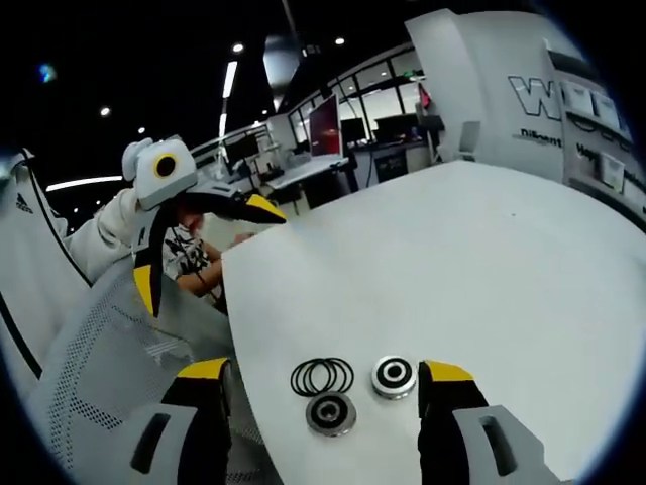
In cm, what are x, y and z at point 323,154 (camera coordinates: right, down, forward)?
(-1.0, -36.7, 71.3)

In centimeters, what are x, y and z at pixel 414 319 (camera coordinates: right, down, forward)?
(9.9, 7.2, 21.8)

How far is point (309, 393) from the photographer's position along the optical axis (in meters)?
0.178

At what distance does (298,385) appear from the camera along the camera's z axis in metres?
0.188

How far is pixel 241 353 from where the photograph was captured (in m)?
0.240

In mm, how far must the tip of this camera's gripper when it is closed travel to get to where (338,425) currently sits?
75

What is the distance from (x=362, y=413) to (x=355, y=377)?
40mm

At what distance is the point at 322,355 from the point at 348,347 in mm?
30

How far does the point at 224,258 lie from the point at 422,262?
44.8cm

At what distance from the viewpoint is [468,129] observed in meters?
1.375

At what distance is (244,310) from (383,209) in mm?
369

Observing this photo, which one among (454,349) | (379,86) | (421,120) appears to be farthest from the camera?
(379,86)

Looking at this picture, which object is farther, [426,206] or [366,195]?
[366,195]

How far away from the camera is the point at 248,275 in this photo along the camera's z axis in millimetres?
397

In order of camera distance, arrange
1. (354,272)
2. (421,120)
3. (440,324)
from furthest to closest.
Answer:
1. (421,120)
2. (354,272)
3. (440,324)

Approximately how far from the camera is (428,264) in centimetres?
28.6

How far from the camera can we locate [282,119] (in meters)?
3.468

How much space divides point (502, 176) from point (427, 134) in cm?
162.7

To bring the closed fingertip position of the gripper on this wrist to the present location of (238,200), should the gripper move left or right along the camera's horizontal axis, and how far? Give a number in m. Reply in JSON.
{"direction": "left", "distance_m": 0.100}

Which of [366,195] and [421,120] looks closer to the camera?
[366,195]

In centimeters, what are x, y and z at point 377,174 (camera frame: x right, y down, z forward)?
(43.9, -70.4, 172.6)

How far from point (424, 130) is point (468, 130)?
0.496m

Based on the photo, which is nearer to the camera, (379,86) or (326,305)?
(326,305)

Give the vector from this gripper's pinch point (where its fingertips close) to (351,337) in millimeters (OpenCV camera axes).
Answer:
(24, 30, 99)

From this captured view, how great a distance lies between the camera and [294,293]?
0.315m

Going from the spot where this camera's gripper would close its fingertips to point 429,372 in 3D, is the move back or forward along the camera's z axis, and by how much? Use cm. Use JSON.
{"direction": "back", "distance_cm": 4.0}

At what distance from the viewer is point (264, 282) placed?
361 mm
